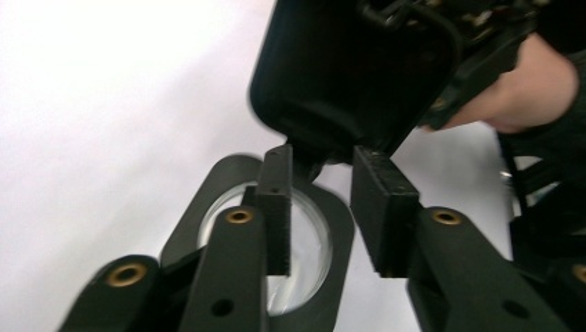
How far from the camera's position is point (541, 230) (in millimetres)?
354

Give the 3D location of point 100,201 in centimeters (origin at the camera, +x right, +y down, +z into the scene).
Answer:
(-12.6, 2.3, 19.4)

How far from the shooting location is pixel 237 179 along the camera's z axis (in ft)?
0.456

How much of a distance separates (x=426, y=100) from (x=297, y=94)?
5.4 cm

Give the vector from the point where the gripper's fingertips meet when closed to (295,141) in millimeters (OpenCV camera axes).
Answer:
(-9, -14, 39)

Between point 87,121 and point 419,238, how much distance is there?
243mm

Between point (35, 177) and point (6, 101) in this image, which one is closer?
point (35, 177)

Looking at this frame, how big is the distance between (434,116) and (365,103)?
0.064 metres

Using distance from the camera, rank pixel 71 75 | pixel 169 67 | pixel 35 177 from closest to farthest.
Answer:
pixel 35 177 < pixel 71 75 < pixel 169 67

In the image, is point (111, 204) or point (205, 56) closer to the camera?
point (111, 204)

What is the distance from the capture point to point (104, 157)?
21.1 cm

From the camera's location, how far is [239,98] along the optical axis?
0.905 ft

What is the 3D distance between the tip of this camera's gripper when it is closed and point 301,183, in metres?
0.038

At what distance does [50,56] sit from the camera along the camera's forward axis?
24.3cm

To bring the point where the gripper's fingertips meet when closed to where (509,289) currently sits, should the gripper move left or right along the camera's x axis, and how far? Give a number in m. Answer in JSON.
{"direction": "right", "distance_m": 0.028}

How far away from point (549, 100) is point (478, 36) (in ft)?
0.278

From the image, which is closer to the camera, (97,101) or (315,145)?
(315,145)

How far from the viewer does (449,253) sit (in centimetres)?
6.0

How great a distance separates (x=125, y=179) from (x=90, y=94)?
0.271ft

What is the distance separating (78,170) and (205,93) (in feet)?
0.382

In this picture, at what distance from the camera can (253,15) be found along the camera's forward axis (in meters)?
0.351

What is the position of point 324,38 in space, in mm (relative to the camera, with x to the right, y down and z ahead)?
(12, -50, 117)

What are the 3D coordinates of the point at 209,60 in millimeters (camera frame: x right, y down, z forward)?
(-82, -103, 292)

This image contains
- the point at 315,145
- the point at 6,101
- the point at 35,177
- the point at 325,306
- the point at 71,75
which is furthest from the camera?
the point at 71,75

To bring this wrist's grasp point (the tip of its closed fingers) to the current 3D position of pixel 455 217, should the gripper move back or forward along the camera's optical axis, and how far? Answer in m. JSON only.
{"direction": "back", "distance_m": 0.039}

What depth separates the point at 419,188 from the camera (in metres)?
0.280

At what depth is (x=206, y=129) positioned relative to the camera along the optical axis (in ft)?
0.813
